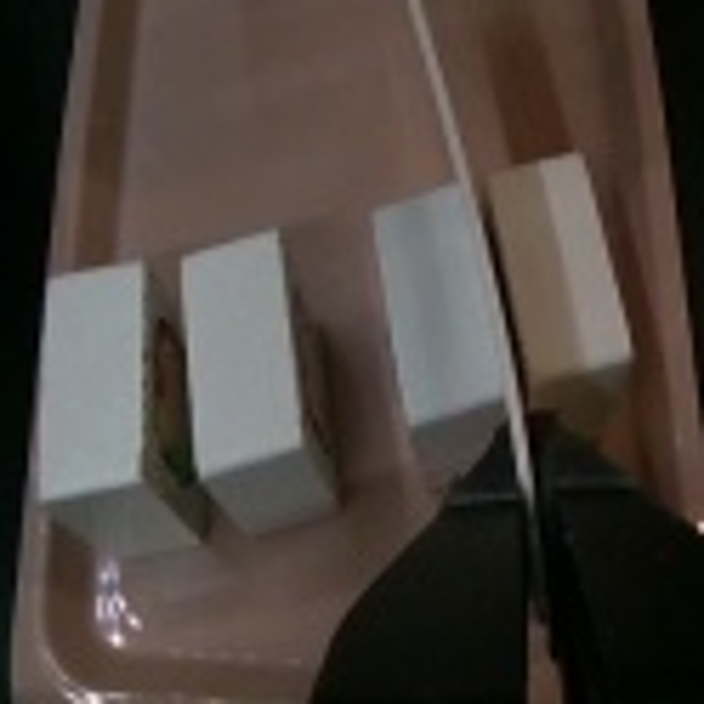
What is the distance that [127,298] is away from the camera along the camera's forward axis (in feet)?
0.637

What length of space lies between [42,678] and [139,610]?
0.022 m

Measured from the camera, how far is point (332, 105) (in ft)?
0.807

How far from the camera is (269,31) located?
0.841ft

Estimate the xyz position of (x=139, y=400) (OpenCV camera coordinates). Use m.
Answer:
(-0.042, 0.007, 0.186)

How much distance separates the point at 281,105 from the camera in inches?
9.77

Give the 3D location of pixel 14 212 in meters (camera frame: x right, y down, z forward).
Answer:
(-0.089, -0.028, 0.253)

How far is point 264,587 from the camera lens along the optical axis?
0.679 feet

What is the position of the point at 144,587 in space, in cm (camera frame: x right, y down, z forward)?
(-4.6, 4.0, 21.1)

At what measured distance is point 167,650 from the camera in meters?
0.206

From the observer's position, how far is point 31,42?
0.889 ft

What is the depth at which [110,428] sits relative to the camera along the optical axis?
18.5 cm

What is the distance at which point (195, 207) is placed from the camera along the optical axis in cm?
24.2
